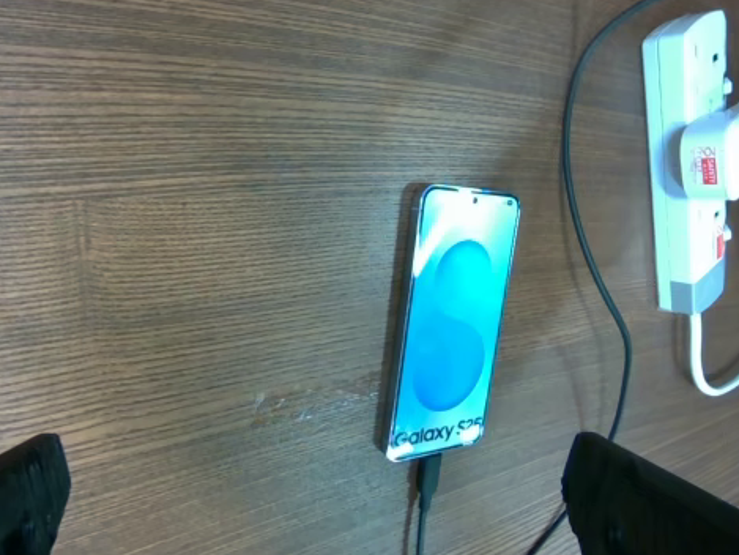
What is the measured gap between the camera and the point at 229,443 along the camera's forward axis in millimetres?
223

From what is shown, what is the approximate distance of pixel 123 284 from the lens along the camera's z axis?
0.604 feet

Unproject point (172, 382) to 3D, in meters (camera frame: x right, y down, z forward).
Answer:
(-0.081, 0.043, 0.202)

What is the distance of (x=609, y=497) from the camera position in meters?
0.086

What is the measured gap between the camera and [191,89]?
0.609 feet

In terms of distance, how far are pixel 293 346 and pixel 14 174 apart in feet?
0.423

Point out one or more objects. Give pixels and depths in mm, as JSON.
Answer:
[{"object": "phone", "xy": [453, 342], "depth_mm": 279}]

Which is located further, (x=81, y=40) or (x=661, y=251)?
(x=661, y=251)

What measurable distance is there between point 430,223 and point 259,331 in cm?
9.9

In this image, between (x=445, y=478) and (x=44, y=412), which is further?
(x=445, y=478)

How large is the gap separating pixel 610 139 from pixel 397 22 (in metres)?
0.179

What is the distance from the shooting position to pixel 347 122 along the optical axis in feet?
0.744

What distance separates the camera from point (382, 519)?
0.946 ft

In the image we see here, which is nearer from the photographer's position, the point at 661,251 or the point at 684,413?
the point at 661,251

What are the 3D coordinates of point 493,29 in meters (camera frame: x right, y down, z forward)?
(0.062, -0.126, 0.266)

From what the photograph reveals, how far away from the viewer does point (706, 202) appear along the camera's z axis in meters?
0.373

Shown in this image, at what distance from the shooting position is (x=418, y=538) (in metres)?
0.305

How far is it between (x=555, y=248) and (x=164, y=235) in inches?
9.37
